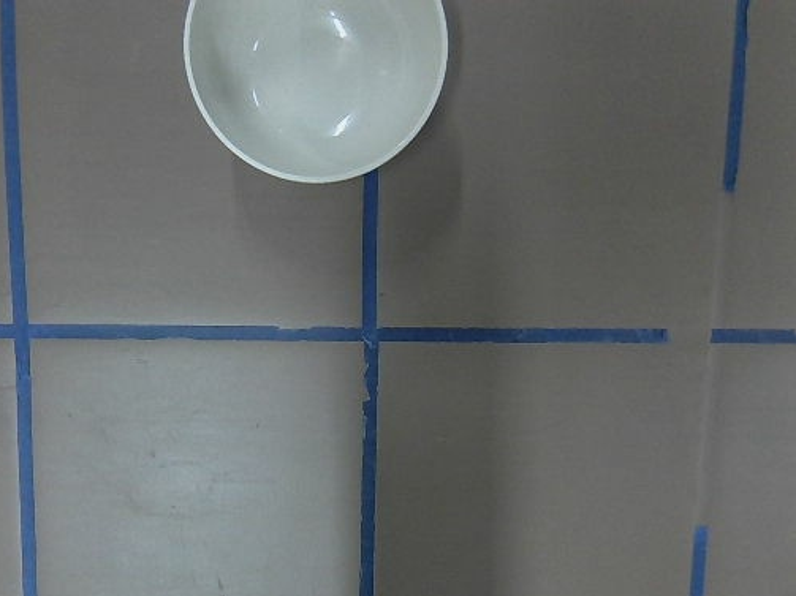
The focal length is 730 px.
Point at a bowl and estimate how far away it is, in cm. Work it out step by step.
Position in the image: (314, 87)
Endpoints: (192, 91), (439, 91)
Apparent size = 439 - 192 = 247 px
Real size ≈ 15.3 cm
Distance = focal length · real size / apparent size = 730 · 15.3 / 247 = 45.2 cm
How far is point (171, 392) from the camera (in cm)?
51.1
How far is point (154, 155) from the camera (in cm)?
49.2
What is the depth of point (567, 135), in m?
0.493
